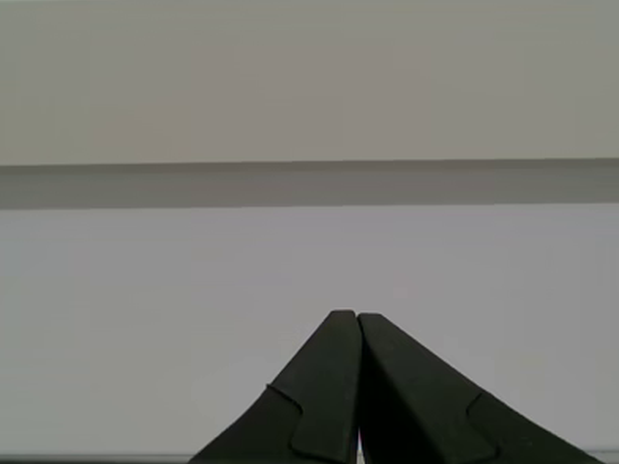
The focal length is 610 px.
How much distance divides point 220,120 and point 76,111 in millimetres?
104

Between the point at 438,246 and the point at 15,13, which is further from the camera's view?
the point at 438,246

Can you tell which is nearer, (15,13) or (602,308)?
(15,13)

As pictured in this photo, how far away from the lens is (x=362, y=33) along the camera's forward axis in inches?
16.75

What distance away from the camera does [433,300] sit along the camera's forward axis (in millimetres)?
558

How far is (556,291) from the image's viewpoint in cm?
55.4

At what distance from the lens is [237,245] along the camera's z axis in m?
0.543

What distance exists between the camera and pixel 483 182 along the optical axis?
525 millimetres

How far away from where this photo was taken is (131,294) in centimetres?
55.7

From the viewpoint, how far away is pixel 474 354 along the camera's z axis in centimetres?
57.3

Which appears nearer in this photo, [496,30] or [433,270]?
[496,30]

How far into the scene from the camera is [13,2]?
41.0 cm

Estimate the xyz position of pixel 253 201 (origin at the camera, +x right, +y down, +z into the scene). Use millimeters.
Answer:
(-49, -27, 531)

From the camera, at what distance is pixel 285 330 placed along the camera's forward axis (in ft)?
1.863

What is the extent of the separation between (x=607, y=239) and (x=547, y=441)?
53.4cm

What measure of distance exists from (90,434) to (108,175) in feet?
0.868

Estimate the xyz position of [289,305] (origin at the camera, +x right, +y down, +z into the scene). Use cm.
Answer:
(-1.8, 6.7, 56.0)

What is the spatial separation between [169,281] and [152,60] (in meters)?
0.209

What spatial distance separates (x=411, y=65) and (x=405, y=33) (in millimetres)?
22

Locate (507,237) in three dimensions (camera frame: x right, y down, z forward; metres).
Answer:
(0.174, 0.005, 0.539)

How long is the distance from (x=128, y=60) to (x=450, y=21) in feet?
0.747
